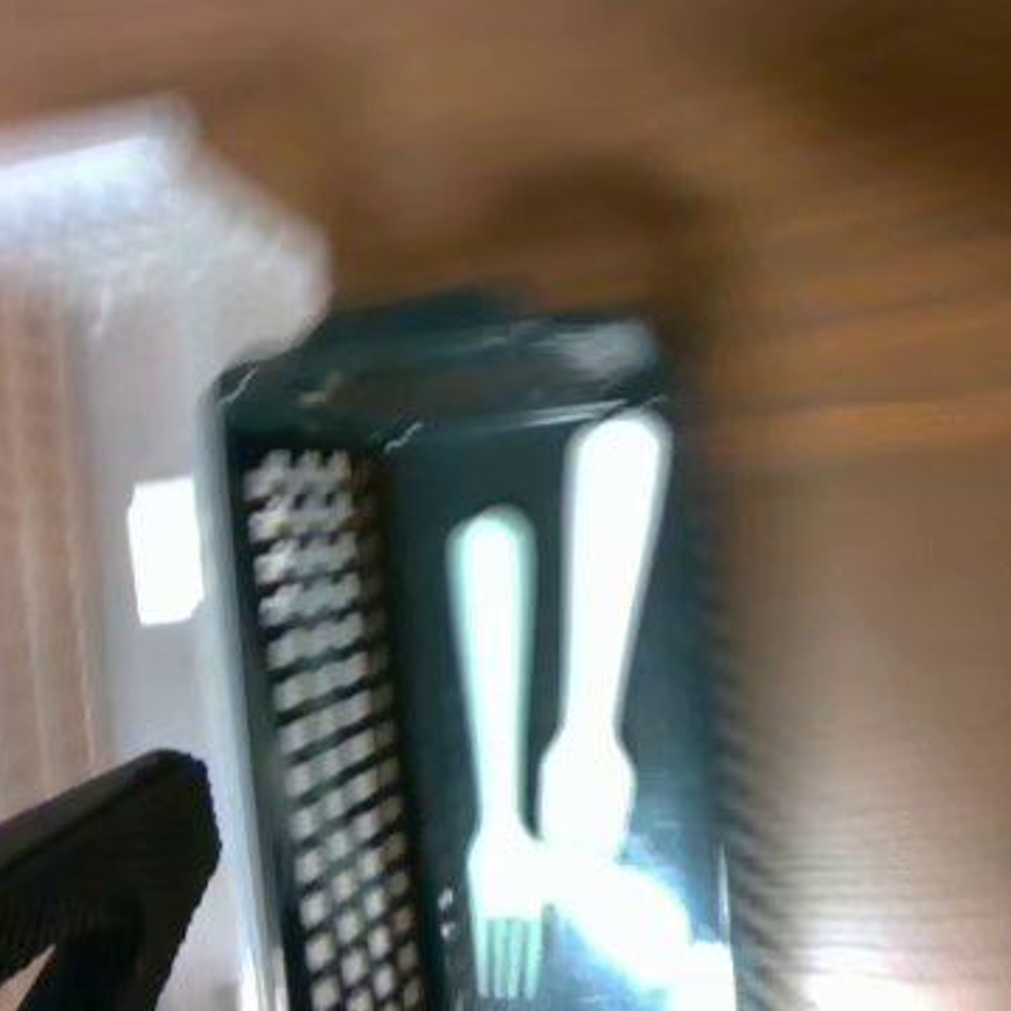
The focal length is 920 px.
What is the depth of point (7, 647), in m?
0.303
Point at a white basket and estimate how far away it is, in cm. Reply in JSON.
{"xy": [51, 265], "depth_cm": 29.1}
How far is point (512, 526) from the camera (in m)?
0.309
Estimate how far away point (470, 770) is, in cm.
31.2
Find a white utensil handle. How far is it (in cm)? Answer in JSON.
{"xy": [492, 537], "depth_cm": 30.9}
